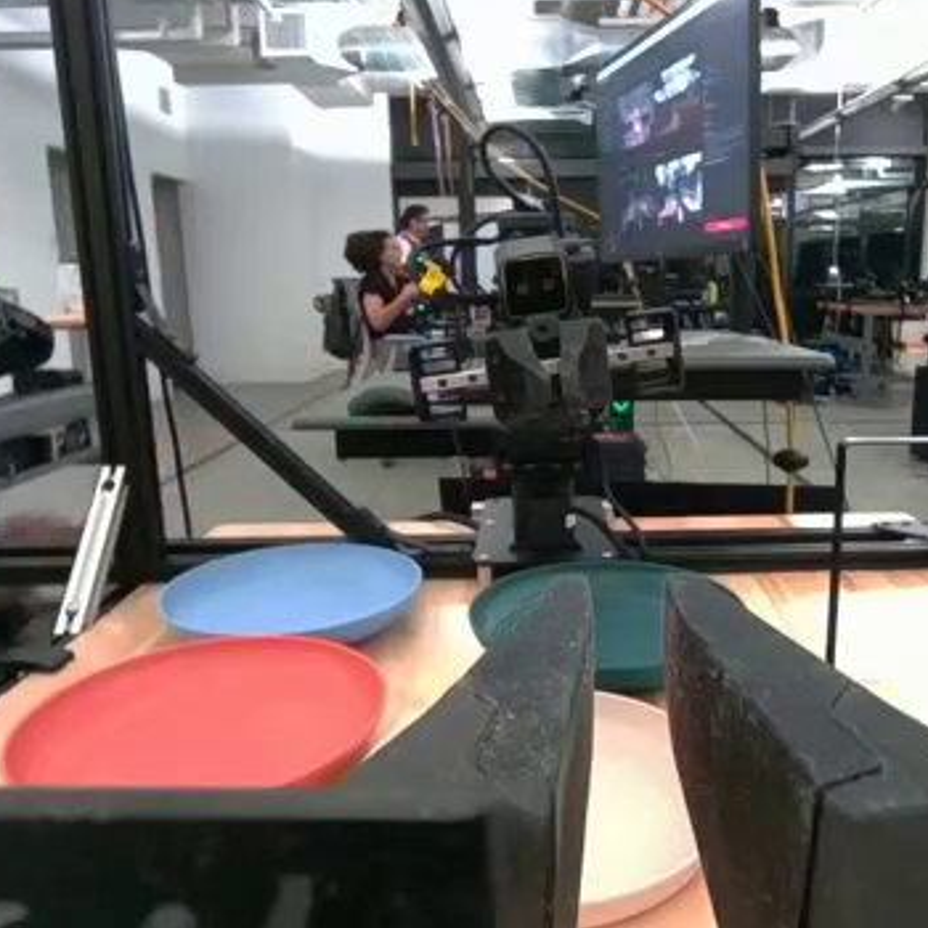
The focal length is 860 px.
Viewed through the wrist-mounted camera, the pink plate at [640, 841] is displaced vertically from the gripper's boresight by 10.2 inches down.
Looking through the camera, the pink plate at [640, 841] is about 16.2 inches away.
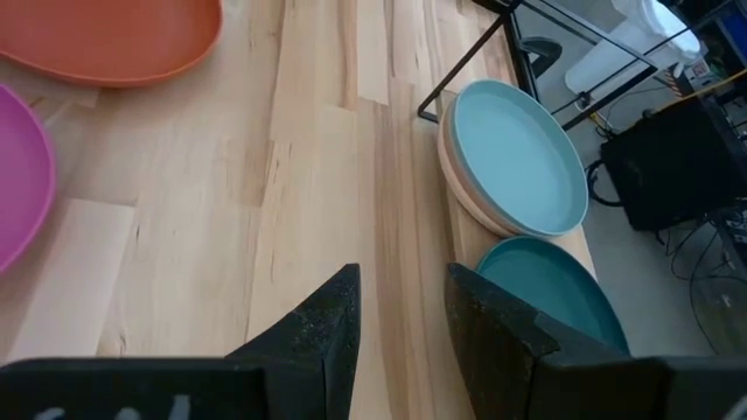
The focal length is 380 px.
Viewed through the wrist-mounted camera, the orange plate at [99, 42] is displaced vertically from the gripper's boresight by 3.2 inches up.
Looking through the camera, the pink plate at [27, 156] is about 10.1 inches away.
